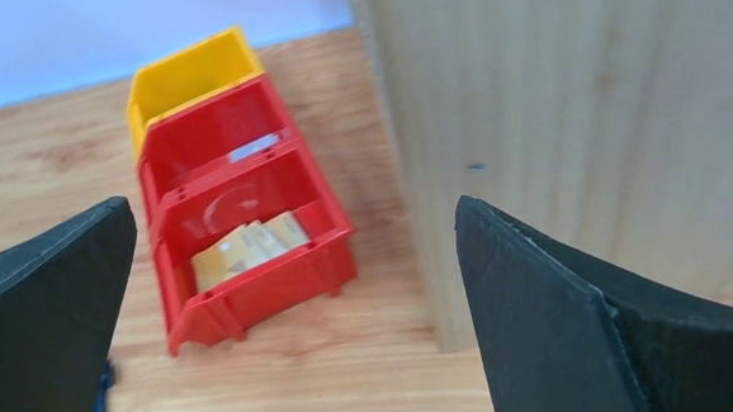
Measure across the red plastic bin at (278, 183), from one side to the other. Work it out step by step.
Real span ≈ 13.7 cm
Opposite edges: (206, 176), (273, 314)
Span in pixels = √((273 − 206)² + (314 − 176)²) = 153 px
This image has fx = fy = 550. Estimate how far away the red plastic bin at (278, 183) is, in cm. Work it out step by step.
Distance from the camera = focal length × real span ÷ span in pixels = 550 × 13.7 ÷ 153 = 49.2 cm
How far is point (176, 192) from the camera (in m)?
0.51
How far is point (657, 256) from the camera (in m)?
0.34
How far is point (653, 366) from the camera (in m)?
0.07
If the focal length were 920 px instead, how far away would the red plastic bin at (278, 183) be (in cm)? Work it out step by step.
Distance from the camera = focal length × real span ÷ span in pixels = 920 × 13.7 ÷ 153 = 82.4 cm
